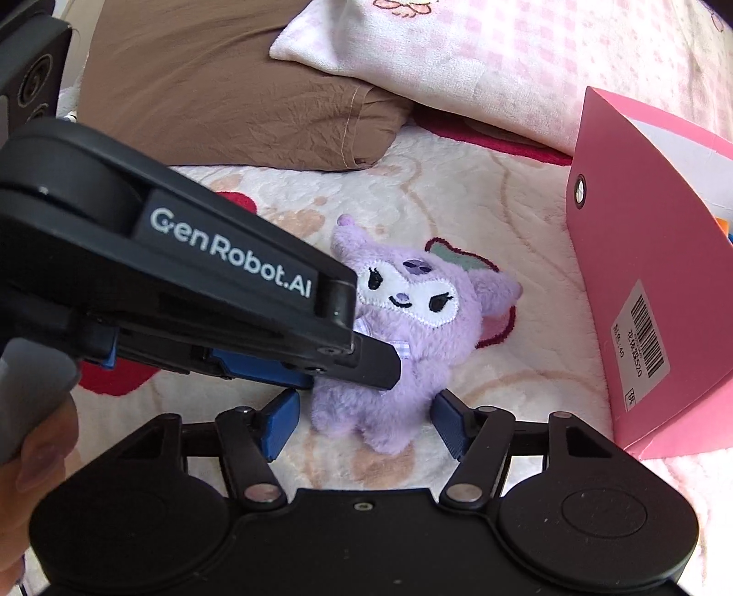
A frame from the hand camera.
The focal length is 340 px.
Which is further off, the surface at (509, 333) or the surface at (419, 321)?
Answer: the surface at (509, 333)
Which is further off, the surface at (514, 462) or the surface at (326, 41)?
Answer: the surface at (326, 41)
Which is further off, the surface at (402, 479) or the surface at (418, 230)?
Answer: the surface at (418, 230)
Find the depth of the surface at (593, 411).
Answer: 13.5 cm
